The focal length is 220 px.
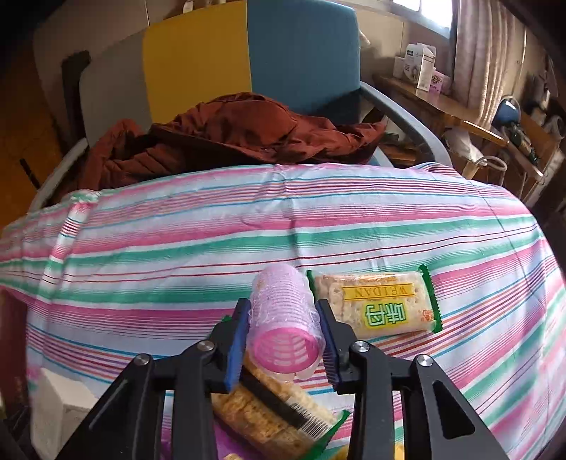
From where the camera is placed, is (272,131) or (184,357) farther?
(272,131)

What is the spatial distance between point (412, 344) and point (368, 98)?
0.73 meters

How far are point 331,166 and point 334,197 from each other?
0.06 metres

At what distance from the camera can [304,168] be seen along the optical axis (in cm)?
25.5

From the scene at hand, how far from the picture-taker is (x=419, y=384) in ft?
0.17

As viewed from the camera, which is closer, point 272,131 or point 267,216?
point 267,216

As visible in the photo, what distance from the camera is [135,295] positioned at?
6.46 inches

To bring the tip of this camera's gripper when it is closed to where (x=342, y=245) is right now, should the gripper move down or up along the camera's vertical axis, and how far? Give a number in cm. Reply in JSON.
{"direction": "up", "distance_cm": 3.9}

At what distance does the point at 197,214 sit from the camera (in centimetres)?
21.6

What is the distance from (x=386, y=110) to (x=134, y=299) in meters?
0.69

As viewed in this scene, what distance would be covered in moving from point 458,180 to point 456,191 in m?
0.05

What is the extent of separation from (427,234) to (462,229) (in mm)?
67

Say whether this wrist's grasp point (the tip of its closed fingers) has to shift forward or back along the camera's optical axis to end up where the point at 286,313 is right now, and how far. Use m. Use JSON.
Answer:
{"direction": "back", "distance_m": 0.031}

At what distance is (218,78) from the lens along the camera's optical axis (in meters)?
0.53

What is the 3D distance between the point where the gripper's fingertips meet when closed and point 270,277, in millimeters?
21

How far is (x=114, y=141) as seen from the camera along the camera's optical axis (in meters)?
0.34

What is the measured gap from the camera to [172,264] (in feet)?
0.60

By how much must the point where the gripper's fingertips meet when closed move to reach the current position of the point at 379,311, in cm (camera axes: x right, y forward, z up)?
(6.8, 0.9, -0.8)

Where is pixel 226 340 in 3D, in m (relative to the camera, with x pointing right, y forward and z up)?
(-0.022, 0.082, -0.038)

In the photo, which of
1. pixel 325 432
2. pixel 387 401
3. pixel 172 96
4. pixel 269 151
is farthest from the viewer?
pixel 172 96

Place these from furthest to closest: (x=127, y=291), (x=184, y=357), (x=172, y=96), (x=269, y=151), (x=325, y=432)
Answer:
(x=172, y=96) > (x=269, y=151) > (x=127, y=291) > (x=325, y=432) > (x=184, y=357)

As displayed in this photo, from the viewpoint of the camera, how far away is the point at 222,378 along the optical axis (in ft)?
0.21

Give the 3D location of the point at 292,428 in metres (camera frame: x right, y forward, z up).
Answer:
(0.006, 0.097, -0.108)

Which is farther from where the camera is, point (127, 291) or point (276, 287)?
point (127, 291)

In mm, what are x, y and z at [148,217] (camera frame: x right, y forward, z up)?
(-155, 218, 36)

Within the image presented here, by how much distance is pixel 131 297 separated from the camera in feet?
0.53

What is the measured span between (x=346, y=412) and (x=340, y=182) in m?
0.23
